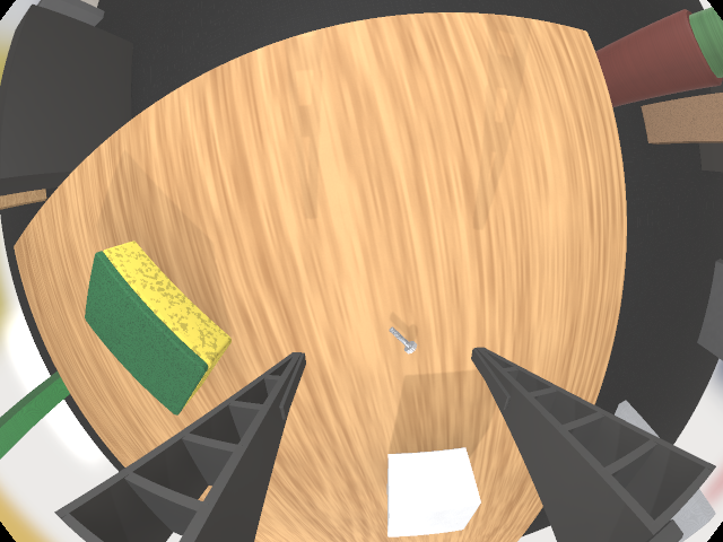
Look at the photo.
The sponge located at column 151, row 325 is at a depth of 113 mm.
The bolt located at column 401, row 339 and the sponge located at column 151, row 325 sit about 135 mm from each other.
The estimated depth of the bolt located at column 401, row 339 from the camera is 140 mm.
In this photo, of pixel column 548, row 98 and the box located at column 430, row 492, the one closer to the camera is pixel column 548, row 98.
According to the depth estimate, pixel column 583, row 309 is 136 mm from the camera.
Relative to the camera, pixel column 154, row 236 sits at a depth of 137 mm.
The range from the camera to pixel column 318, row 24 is 795 mm.
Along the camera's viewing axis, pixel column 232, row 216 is 132 mm out.
